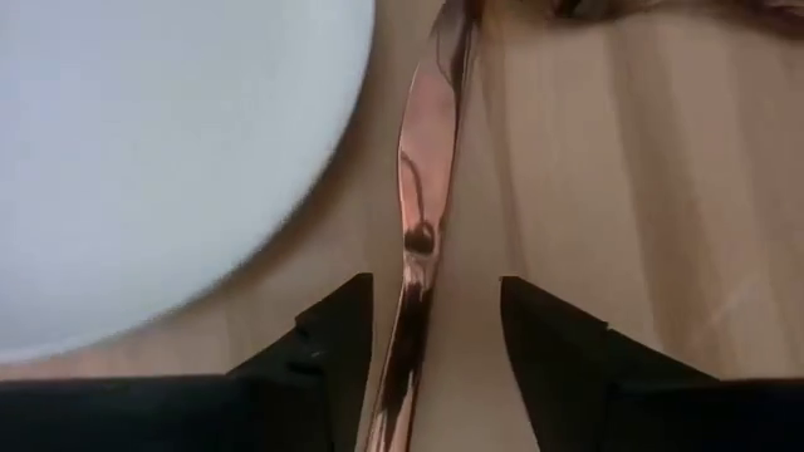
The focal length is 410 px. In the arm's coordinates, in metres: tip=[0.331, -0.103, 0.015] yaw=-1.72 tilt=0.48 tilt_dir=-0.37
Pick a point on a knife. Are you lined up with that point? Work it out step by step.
Knife: at (431, 119)
Going straight down, the gripper lands at: (430, 297)
Error right in the image ≈ 0.001 m
Error up in the image ≈ 0.059 m
Image right, in the arm's axes = (cos(yaw), sin(yaw)) = (cos(-1.72), sin(-1.72)) = (-0.149, -0.989)
Image up, in the arm's axes = (-sin(yaw), cos(yaw)) = (0.989, -0.149)
Move = error right × image right + error up × image up = 0.001 × (-0.149, -0.989) + 0.059 × (0.989, -0.149) = (0.058, -0.010) m
Goal = tip + move = (0.331, -0.103) + (0.058, -0.010) = (0.389, -0.113) m
Distance to move = √(0.058² + (-0.010)²) = 0.059 m
Lined up (within 0.02 m)? 0.059 ≥ 0.02, so no
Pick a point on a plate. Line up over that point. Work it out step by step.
Plate: at (177, 99)
Going straight down, the gripper lands at: (430, 297)
Error right in the image ≈ -0.078 m
Error up in the image ≈ 0.061 m
Image right, in the arm's axes = (cos(yaw), sin(yaw)) = (cos(-1.72), sin(-1.72)) = (-0.149, -0.989)
Image up, in the arm's axes = (-sin(yaw), cos(yaw)) = (0.989, -0.149)
Move = error right × image right + error up × image up = -0.078 × (-0.149, -0.989) + 0.061 × (0.989, -0.149) = (0.072, 0.068) m
Goal = tip + move = (0.331, -0.103) + (0.072, 0.068) = (0.403, -0.035) m
Distance to move = √(0.072² + 0.068²) = 0.099 m
Lined up before moving (within 0.02 m)? 0.099 ≥ 0.02, so no
